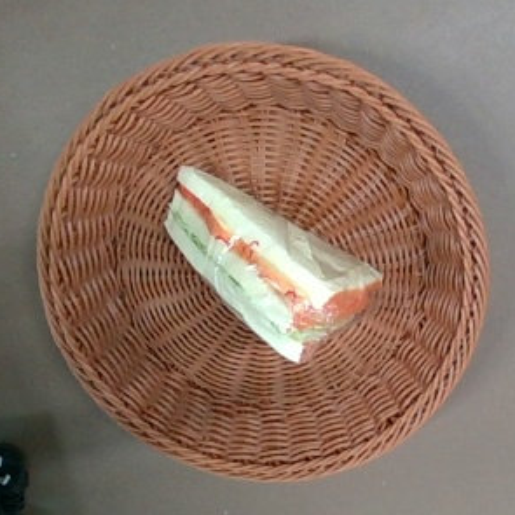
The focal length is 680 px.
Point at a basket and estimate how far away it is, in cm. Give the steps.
Position in the image: (290, 123)
Edge pixels: (39, 261), (487, 261)
Size in pixels = 487 - 39 = 448 px
True size ≈ 28.6 cm
Depth = focal length * true size / size in pixels = 680 * 28.6 / 448 = 43.4 cm
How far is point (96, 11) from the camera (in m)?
0.433
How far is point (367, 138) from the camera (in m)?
0.439
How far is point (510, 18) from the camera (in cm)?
43.6
